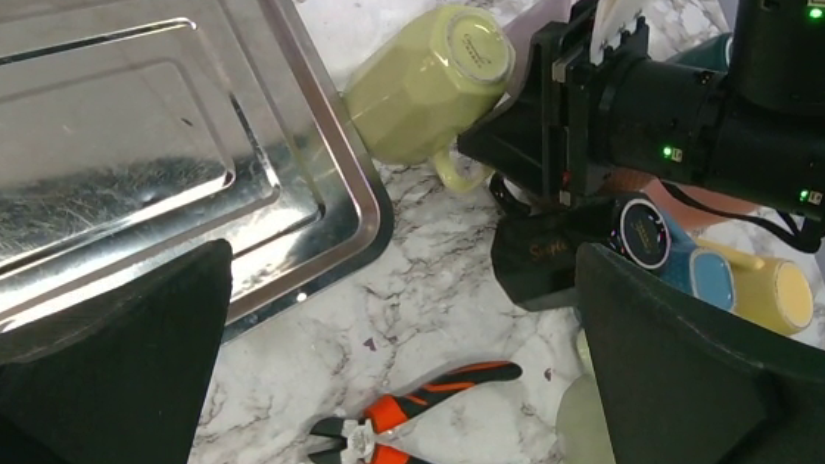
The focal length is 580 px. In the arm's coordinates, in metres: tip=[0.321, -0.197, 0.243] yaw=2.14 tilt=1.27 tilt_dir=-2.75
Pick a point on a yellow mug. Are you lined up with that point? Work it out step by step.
Yellow mug: pixel (772, 289)
Spot straight below the gripper: (218, 331)
Gap right in the image: about 0.397 m
Gap up in the image: about 0.044 m
Image right, in the arm's axes = (cos(yaw), sin(yaw)) = (cos(2.14), sin(2.14)) = (-0.539, 0.842)
Image up, in the arm's axes = (-sin(yaw), cos(yaw)) = (-0.842, -0.539)
Move = gap right * image right + gap up * image up = 0.397 * (-0.539, 0.842) + 0.044 * (-0.842, -0.539) = (-0.251, 0.311) m
New position = tip + move = (0.321, -0.197) + (-0.251, 0.311) = (0.070, 0.114) m
Distance to move = sqrt((-0.251)^2 + 0.311^2) = 0.400 m
Lined up (within 0.02 m)? 0.400 >= 0.02, so no
